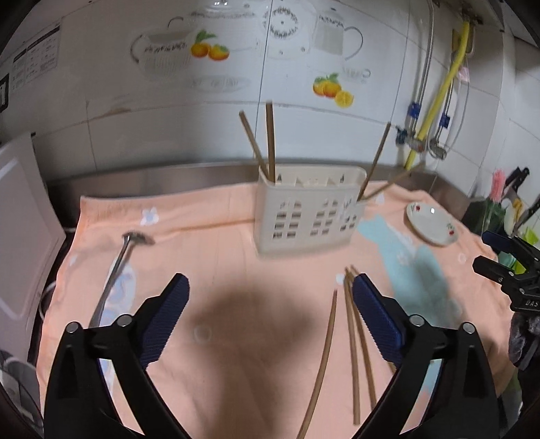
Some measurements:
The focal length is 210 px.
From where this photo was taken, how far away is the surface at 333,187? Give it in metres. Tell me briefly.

The camera is 0.287 m from the surface at 333,187.

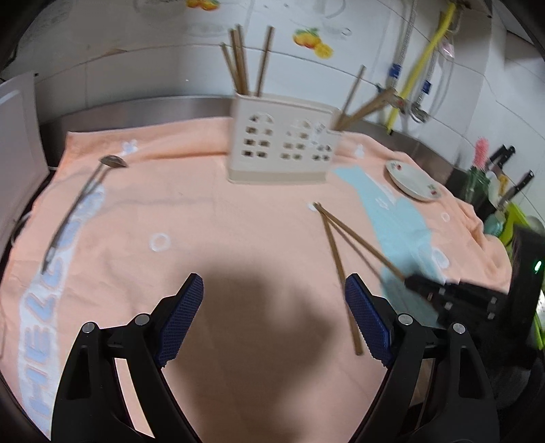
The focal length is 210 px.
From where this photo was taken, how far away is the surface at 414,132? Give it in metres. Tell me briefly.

The camera is 0.574 m from the surface at 414,132.

